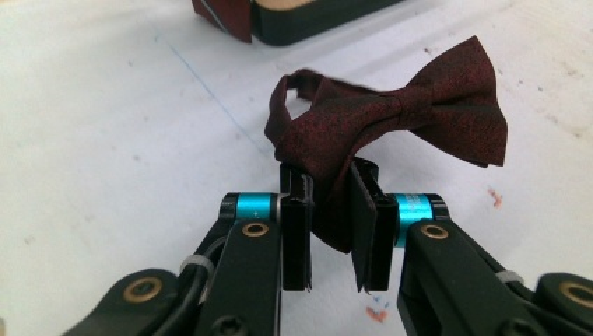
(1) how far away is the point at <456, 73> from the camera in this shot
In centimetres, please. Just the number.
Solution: 10.8
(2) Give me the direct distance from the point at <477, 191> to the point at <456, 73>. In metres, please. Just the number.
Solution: 0.094
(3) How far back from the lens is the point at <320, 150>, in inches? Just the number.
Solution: 4.0
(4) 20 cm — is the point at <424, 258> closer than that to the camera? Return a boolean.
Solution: True
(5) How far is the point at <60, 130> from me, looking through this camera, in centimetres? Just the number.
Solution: 18.2
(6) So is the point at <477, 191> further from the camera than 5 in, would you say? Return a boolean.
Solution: True
